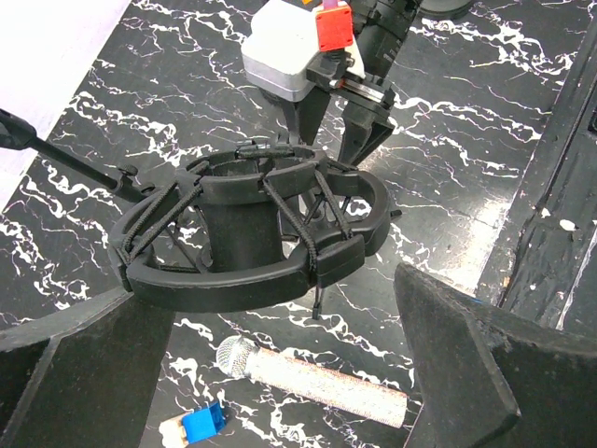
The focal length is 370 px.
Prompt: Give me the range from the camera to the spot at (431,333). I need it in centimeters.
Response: 11.2 cm from the camera.

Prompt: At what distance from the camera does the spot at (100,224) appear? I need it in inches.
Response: The camera is 22.3 in from the spot at (100,224).

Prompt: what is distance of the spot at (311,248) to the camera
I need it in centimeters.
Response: About 10.1 cm from the camera.

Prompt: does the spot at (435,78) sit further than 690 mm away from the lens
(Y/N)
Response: N

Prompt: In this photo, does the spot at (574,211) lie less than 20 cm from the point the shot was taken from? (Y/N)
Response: N

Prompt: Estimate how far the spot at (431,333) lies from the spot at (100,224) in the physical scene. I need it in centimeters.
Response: Roughly 57.0 cm.

